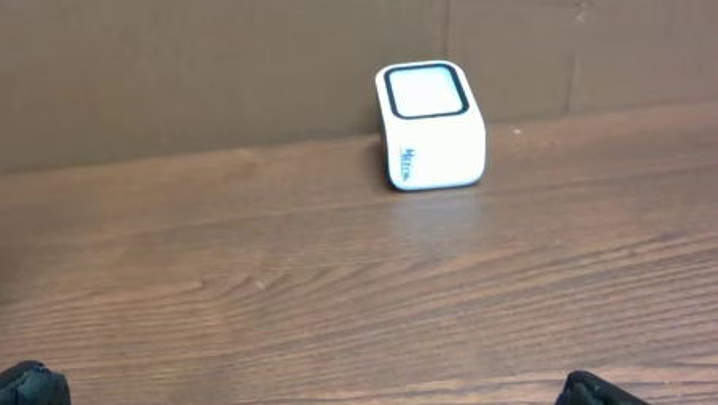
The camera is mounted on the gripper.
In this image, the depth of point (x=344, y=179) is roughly 51 centimetres.
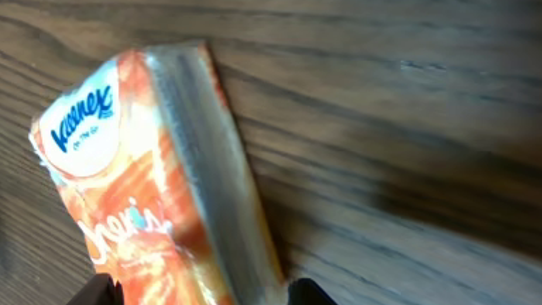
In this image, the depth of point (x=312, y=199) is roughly 12 centimetres.
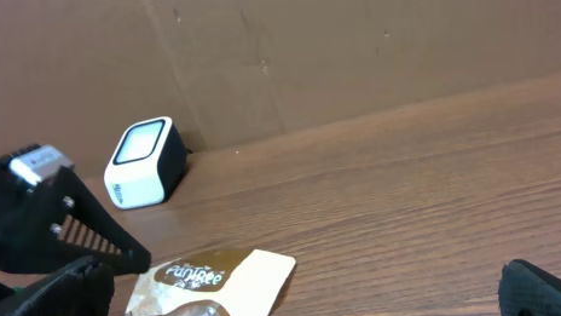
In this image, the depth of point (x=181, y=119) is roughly 69 centimetres.
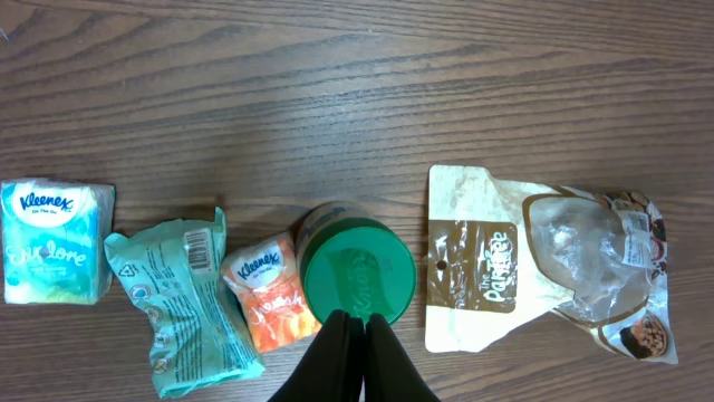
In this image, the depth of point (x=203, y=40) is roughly 24 centimetres.
